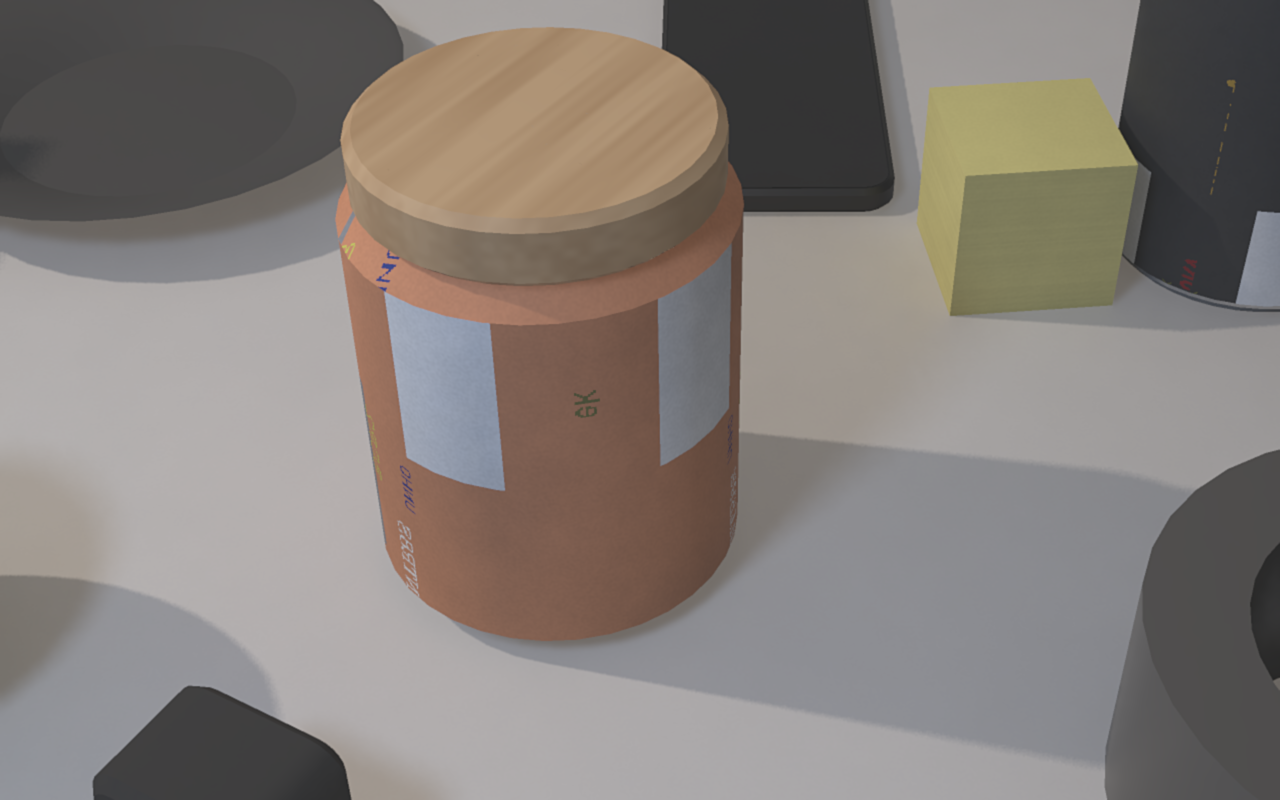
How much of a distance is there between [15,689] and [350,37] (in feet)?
0.864

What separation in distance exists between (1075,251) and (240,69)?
0.276 m

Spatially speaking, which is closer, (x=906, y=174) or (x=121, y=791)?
(x=121, y=791)

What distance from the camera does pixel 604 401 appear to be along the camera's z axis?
1.134ft

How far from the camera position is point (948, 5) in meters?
0.615

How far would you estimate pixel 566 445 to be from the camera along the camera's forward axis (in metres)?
0.350

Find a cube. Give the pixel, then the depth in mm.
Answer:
[1024, 196], 458 mm

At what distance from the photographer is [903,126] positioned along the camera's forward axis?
0.555 metres

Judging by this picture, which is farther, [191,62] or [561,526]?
[191,62]

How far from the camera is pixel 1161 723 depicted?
321 mm

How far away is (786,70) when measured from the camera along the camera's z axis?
56.7 cm

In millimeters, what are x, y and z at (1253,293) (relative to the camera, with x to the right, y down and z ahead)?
(160, -28, 471)

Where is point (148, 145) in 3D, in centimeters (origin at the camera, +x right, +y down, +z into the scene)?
(-14.9, -7.7, 54.8)

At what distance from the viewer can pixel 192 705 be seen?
329 millimetres

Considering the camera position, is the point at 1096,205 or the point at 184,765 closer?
the point at 184,765

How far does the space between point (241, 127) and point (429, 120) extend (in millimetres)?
223

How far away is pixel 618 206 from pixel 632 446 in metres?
0.054

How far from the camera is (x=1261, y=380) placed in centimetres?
45.7
